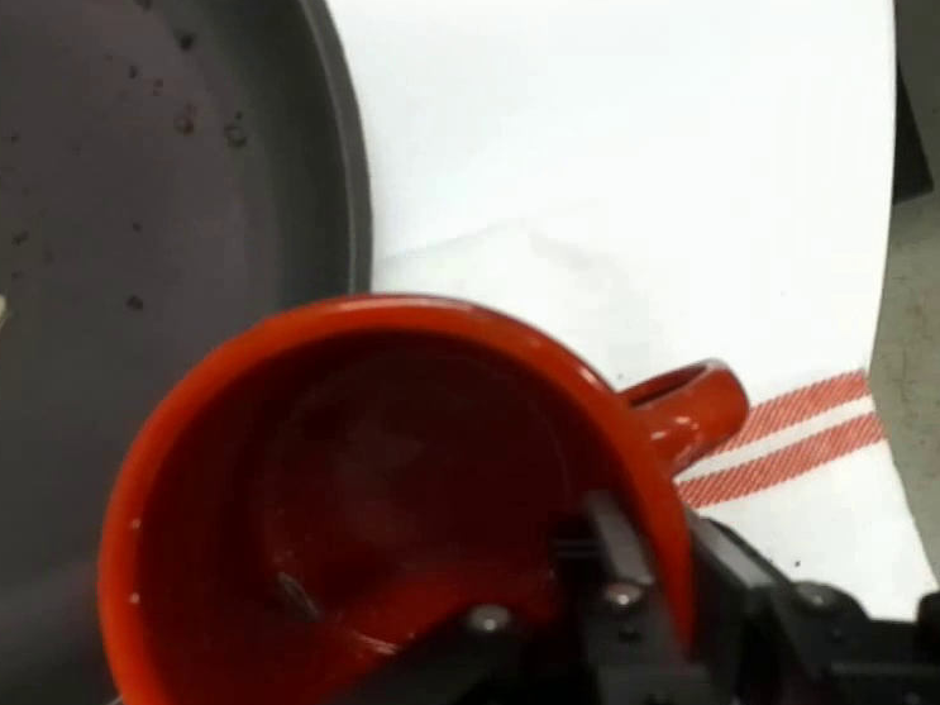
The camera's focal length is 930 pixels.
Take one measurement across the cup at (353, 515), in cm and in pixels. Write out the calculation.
True size ≈ 12.3 cm
Opposite edges: (99, 588), (747, 403)
Size in the image = √((747 − 99)² + (588 − 403)²) = 674 px
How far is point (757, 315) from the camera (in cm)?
28.2
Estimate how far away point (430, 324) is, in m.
0.15
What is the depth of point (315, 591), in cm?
20.8
